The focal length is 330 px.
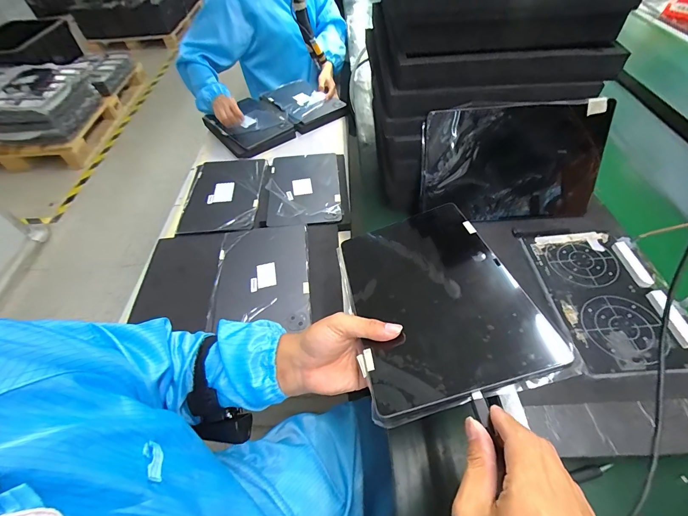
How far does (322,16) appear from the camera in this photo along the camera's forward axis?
1.102m

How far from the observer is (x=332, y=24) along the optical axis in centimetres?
111.6

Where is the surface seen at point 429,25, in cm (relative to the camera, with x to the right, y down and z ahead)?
(11.0, -30.2, 42.5)

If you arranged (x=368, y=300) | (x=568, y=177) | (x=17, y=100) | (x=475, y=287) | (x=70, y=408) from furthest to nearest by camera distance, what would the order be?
(x=17, y=100) > (x=568, y=177) > (x=368, y=300) > (x=475, y=287) > (x=70, y=408)

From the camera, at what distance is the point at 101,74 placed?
5.607 feet

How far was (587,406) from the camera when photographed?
355mm

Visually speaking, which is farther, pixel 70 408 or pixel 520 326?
pixel 520 326

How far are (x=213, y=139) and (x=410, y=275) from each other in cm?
77.9

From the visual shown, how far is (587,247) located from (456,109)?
275 mm

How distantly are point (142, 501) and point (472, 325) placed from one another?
29.4 cm

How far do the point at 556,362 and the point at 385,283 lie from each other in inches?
7.15

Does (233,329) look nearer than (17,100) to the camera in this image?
Yes

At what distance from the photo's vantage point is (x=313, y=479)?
47.2 cm

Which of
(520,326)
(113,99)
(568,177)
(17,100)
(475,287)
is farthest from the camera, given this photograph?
(113,99)

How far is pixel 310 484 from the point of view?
18.40 inches

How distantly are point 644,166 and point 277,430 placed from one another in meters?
1.181

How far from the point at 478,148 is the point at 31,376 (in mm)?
540

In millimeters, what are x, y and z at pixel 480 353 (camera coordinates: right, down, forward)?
(120, 84, 289)

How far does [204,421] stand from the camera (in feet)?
1.303

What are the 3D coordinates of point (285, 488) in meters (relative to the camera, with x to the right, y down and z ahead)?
(-0.081, 0.320, 0.455)

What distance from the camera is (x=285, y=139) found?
0.923 m

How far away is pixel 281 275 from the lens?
2.033ft

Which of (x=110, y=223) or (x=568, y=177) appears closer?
(x=568, y=177)
